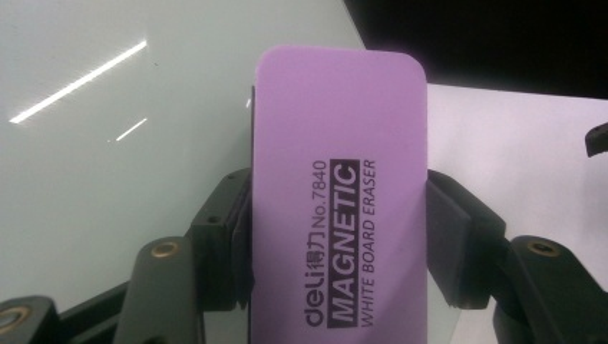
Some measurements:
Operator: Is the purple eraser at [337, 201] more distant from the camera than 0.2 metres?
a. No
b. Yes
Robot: a.
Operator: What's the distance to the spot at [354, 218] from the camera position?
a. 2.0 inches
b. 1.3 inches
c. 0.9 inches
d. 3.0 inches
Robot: d.
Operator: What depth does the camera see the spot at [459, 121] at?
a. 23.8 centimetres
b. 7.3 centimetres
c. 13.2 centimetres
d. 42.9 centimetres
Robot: d.
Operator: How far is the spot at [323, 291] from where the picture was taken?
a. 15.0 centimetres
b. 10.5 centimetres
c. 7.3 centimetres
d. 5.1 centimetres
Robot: c.
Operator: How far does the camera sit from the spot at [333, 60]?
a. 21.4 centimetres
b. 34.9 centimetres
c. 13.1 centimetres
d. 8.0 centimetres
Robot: d.
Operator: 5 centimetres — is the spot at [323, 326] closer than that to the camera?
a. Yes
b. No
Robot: b.
